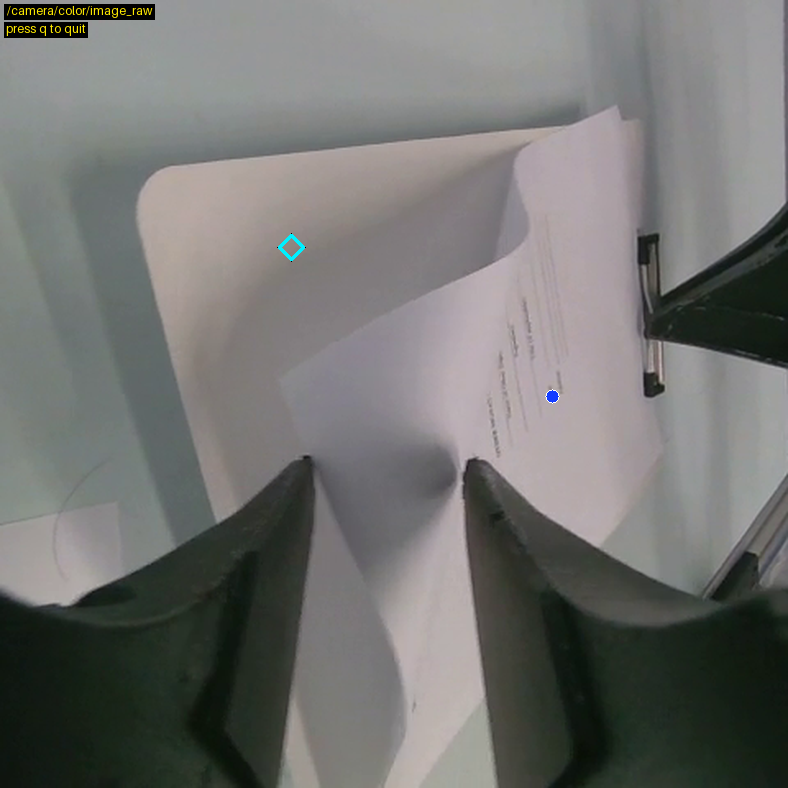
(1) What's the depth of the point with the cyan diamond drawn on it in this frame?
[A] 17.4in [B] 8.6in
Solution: [B]
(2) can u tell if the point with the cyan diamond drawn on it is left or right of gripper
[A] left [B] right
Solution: [A]
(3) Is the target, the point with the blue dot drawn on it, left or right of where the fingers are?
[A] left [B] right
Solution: [B]
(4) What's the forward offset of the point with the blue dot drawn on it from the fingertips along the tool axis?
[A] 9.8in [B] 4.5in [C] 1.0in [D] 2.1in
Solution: [B]
